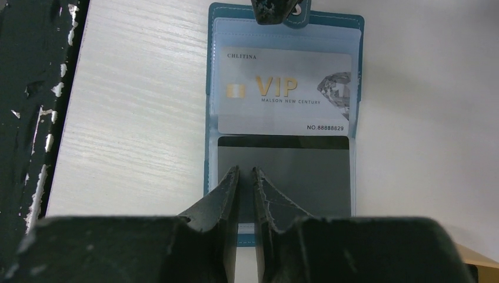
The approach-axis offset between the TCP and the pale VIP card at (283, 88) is 4.7 centimetres.
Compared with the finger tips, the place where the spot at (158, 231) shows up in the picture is lower.
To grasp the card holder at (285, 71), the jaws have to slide right.
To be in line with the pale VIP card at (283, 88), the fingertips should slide 2.4 centimetres to the right.
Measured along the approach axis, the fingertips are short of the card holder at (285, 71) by 5.6 centimetres.
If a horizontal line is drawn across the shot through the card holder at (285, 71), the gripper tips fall below it.
